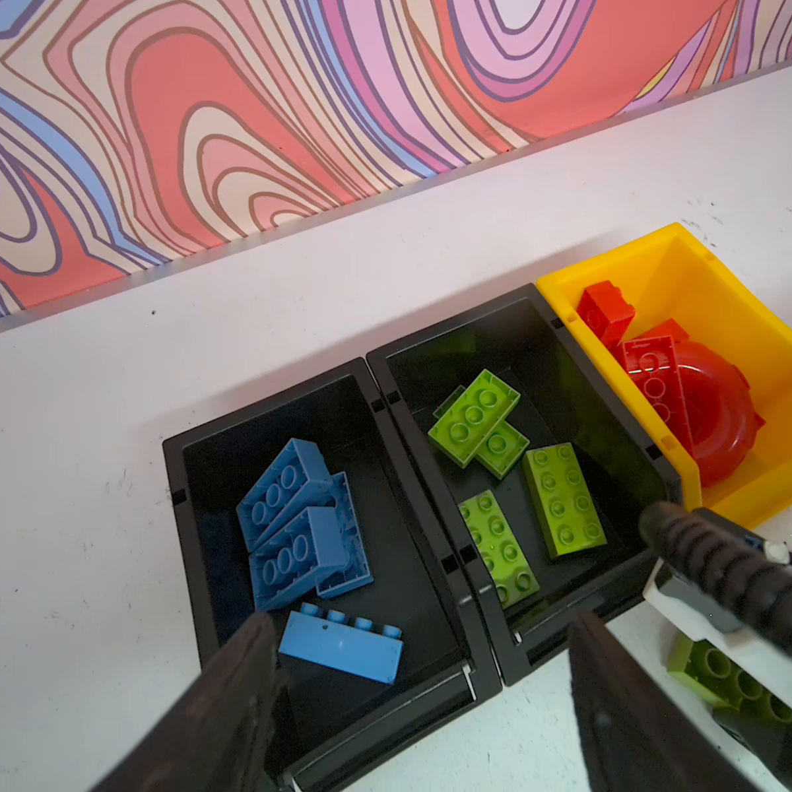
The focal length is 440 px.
From the camera's view, which side of the on-edge blue brick near <323, 641>, right or left, is farther from the gripper?
A: right
B: left
Answer: B
If this photo were rotated a quarter turn clockwise, which part would the yellow container near <675, 282> end up in, bottom or top?
A: bottom
B: top
Answer: A
